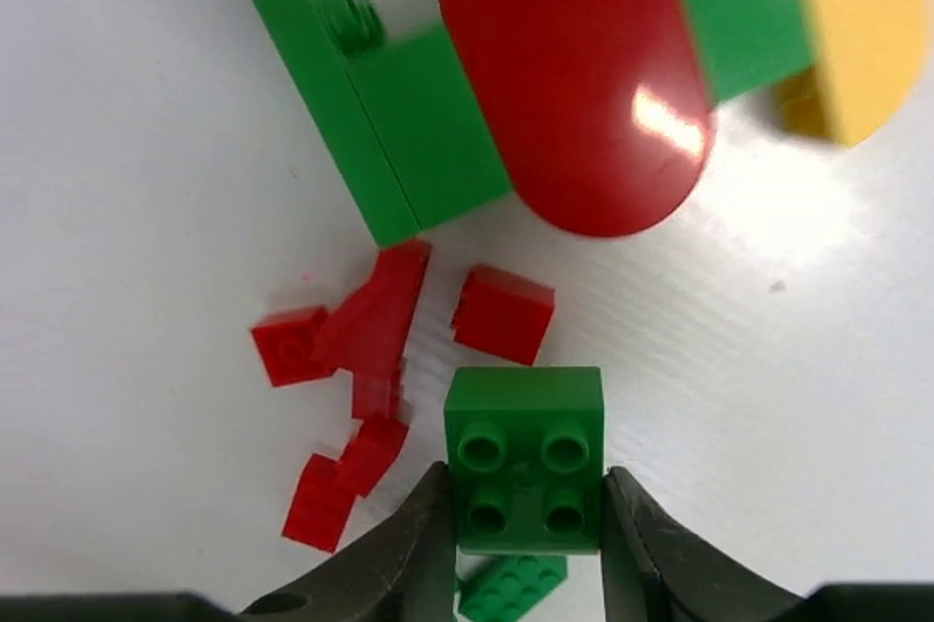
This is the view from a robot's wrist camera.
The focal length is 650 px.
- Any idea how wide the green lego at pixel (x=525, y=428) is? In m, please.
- Best guess: 0.031 m.
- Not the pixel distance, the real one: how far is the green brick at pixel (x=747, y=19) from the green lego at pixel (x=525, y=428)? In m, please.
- That's roughly 0.083 m.
